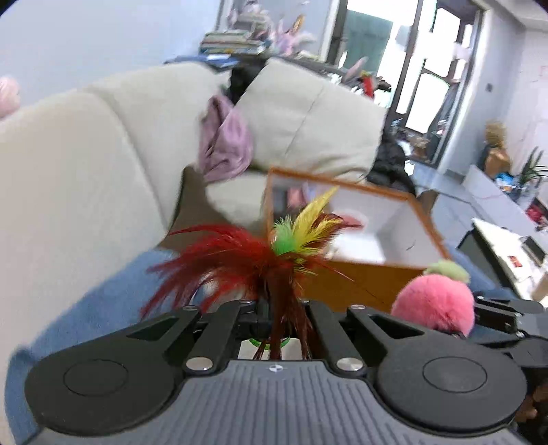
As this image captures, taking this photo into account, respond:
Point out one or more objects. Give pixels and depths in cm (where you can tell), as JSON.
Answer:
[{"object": "purple cloth", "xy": [226, 140], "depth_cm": 55.8}, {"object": "beige sofa", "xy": [86, 164], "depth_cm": 26.6}, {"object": "box", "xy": [370, 281], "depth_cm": 29.9}, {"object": "feather shuttlecock", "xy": [274, 253]}]

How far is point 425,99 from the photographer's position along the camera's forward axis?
9.807ft

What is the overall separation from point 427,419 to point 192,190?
49.6 cm

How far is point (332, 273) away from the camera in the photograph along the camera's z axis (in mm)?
288

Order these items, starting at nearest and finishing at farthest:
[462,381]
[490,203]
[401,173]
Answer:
[462,381] < [401,173] < [490,203]

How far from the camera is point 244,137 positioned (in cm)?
58.9

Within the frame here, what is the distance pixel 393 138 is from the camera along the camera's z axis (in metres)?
0.802

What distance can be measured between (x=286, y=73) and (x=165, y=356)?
31.98 inches

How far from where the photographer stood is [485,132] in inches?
79.51

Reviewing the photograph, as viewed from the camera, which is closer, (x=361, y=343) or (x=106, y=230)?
(x=361, y=343)

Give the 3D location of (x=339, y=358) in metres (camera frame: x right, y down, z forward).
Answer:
(0.017, 0.034, 0.061)

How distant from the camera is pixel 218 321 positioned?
0.085 m

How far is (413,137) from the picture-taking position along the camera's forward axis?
3.001 metres

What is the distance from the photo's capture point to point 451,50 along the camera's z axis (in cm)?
199.3

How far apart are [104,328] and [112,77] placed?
444 mm

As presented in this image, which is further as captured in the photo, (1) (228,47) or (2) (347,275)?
(1) (228,47)

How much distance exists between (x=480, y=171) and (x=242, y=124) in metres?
2.754

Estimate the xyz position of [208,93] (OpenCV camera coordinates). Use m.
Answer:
(-0.193, -0.399, 0.660)
